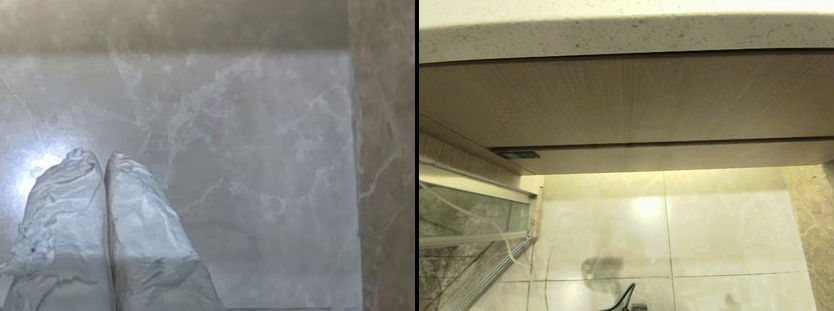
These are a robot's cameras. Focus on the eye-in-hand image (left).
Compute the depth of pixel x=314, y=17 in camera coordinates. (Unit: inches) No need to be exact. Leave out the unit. 36
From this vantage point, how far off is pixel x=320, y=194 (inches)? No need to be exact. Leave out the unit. 35
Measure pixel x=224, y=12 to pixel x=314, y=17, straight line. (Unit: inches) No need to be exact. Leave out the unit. 5
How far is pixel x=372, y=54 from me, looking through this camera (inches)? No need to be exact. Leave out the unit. 34
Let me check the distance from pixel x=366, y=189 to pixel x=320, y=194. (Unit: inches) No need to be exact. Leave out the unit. 2
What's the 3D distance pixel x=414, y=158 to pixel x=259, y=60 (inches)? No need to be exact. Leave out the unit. 10
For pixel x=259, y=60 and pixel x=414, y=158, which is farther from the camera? pixel x=259, y=60
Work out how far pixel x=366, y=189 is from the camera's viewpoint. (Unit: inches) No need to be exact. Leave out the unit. 34
